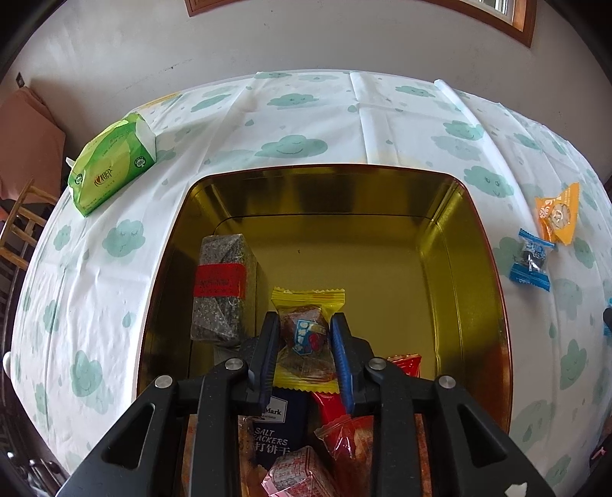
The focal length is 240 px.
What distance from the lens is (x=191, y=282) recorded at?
130 millimetres

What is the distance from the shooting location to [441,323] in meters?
0.130

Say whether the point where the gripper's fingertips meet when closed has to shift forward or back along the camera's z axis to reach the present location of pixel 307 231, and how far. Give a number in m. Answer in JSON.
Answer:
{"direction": "forward", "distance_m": 0.036}

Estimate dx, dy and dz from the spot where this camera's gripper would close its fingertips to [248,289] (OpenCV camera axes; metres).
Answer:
(-0.031, -0.019, -0.002)

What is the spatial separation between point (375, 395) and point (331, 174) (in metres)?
0.117

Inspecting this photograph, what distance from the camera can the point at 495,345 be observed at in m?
0.083

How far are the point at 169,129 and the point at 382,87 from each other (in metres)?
0.337

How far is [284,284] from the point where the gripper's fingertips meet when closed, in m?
0.031

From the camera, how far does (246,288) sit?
4.91 inches

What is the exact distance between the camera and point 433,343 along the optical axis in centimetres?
12.5

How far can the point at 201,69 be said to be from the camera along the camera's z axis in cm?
77.7

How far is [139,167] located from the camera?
0.222 m

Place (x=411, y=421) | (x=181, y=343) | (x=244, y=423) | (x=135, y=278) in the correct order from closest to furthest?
(x=411, y=421) → (x=244, y=423) → (x=181, y=343) → (x=135, y=278)

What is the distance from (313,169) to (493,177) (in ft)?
0.696

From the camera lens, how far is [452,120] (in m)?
0.234

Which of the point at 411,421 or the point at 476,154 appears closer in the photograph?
the point at 411,421

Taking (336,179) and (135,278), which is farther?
(135,278)

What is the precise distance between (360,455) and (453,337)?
0.094 meters

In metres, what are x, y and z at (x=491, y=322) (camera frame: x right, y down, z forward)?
(0.096, 0.032, 0.090)

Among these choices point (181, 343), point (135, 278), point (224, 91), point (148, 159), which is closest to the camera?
point (181, 343)

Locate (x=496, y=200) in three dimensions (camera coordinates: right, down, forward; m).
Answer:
(0.189, -0.058, 0.170)

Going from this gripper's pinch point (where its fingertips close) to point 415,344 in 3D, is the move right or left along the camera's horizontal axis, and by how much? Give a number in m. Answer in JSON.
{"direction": "right", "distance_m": 0.068}

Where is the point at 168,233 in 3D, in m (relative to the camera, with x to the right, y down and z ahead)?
(-0.117, -0.023, 0.178)

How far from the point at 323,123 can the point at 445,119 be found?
17.4 centimetres

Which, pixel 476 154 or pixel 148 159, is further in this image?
pixel 148 159

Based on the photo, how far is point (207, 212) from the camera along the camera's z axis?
0.147m

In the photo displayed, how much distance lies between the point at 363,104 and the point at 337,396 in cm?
31.1
